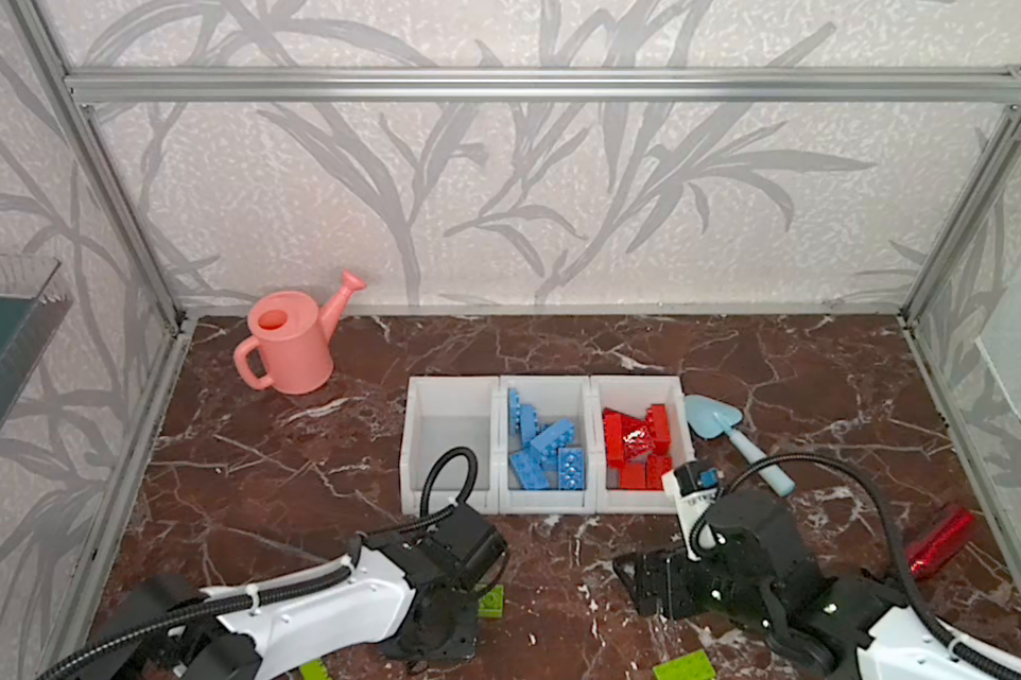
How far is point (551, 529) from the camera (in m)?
0.989
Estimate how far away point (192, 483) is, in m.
1.041
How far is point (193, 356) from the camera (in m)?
1.182
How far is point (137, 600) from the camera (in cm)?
47.6
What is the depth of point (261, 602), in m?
0.516
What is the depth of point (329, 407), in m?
1.118
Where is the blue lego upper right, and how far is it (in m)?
(568, 467), 0.999 m
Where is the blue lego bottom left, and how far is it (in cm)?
(534, 470), 102.5 cm
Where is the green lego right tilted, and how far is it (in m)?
(682, 673), 0.868 m
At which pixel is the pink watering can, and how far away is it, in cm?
(289, 349), 106.7 cm
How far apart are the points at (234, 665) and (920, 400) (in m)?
1.023
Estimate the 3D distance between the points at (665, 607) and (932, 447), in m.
0.557
